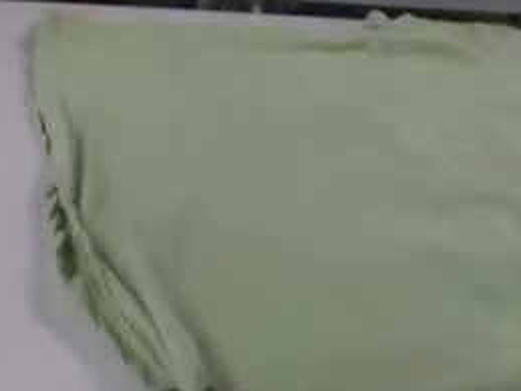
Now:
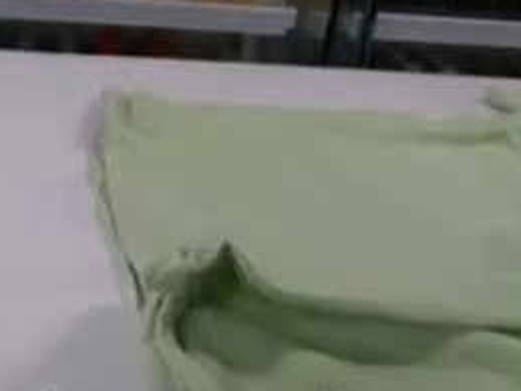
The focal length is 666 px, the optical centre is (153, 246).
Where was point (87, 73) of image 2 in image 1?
[5, 16]
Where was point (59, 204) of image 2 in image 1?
out of view
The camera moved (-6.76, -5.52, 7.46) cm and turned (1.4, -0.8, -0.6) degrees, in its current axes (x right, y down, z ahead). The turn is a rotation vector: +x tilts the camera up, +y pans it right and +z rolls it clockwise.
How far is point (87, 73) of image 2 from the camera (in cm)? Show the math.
Same point in image 1: (5, 16)
Lens distortion: small
Without the rotation = (5, 16) rotated by (-1.4, 0.8, 0.6) degrees = (18, 33)
Shift in x = 18 - 87 = -69 px
Pixels from centre = 18 - 153 = -135 px
Depth = (focal length * move right - pixels from centre * move ahead) / shift = (666 * (-6.76) - (-135) * 7.46) / (-69) = (-4502.16 - (-1007.1)) / (-69) = -3495.06 / (-69) = 50.7 cm
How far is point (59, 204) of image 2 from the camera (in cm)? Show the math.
Same point in image 1: out of view, so can't triangulate
Depth ≈ 35.0 cm
